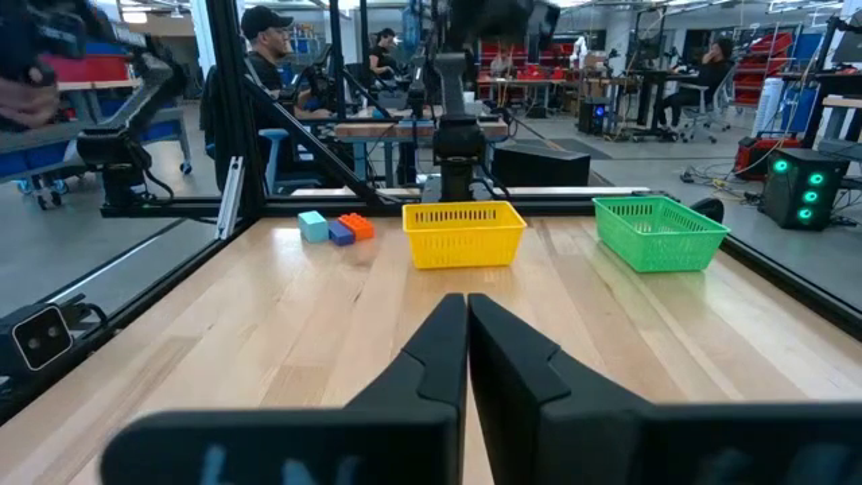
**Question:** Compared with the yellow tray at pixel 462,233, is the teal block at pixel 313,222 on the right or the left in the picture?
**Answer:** Left.

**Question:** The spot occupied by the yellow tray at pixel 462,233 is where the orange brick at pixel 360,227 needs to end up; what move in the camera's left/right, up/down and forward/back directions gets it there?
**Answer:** Right 14.6 centimetres, then down 1.2 centimetres, then back 13.5 centimetres.

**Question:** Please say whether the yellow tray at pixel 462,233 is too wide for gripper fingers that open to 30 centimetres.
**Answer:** Nope.

